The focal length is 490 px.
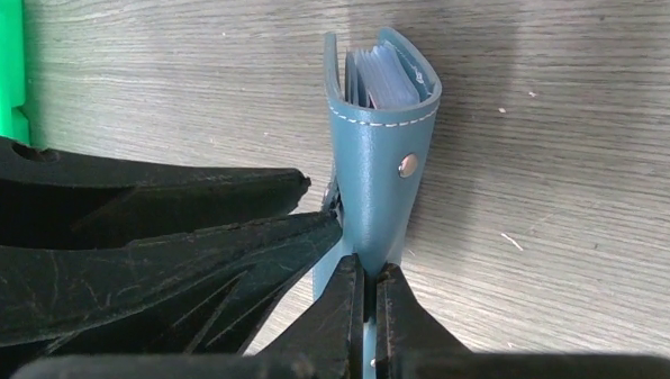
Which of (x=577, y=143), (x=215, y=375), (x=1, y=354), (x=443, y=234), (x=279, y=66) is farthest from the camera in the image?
(x=279, y=66)

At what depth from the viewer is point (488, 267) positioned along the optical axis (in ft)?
0.621

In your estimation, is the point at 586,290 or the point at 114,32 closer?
the point at 586,290

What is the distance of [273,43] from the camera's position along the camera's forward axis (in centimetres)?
21.5

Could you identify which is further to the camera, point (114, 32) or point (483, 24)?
point (114, 32)

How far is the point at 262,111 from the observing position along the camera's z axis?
238 millimetres

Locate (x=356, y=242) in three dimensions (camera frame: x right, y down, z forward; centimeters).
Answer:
(0.6, 1.4, 13.0)

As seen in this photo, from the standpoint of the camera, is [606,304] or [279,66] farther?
[279,66]

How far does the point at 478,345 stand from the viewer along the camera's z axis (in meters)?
0.210

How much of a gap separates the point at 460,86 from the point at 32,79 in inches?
13.84

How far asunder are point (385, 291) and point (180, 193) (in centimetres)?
6.3

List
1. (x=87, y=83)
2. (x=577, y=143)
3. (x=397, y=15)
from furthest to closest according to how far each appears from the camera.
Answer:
1. (x=87, y=83)
2. (x=397, y=15)
3. (x=577, y=143)

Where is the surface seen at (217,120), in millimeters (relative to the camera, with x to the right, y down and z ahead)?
(-61, -36, 264)

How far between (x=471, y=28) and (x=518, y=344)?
12.8 centimetres

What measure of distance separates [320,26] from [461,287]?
0.398 ft

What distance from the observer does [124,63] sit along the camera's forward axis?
0.298 metres

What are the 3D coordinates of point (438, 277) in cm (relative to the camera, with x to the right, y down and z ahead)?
(4.6, 3.8, 20.9)

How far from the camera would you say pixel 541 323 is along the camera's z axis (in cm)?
18.3

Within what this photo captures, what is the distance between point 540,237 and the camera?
169mm

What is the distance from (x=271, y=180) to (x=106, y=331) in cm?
6.5

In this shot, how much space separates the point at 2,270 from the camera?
0.300ft

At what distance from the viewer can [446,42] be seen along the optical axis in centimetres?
16.3

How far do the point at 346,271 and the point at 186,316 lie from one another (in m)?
0.043
